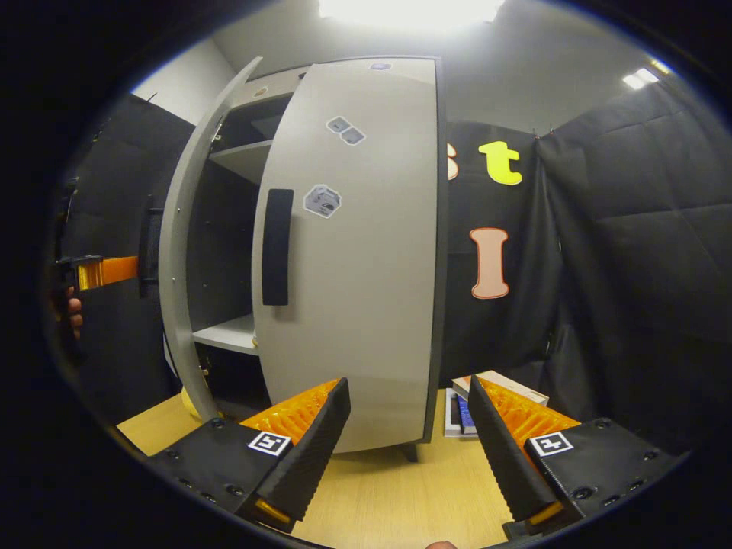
**Question:** Guess how far the inner shelf at (226,335) is from the lens.
**Answer:** 44.9 centimetres

**Question:** Is pixel (242,140) nearer the camera than pixel (580,308), or is it the reverse?
**Answer:** pixel (242,140)

**Question:** What's the difference between how far pixel (460,178) is and how far pixel (227,245) is from the camera?
**Answer:** 35.2 centimetres

**Question:** Does the camera see pixel (544,125) at a greater distance than pixel (212,325)? Answer yes or no.
**Answer:** yes

**Question:** Along the viewing direction, how far away is pixel (328,151)?
**Answer:** 25.4 centimetres

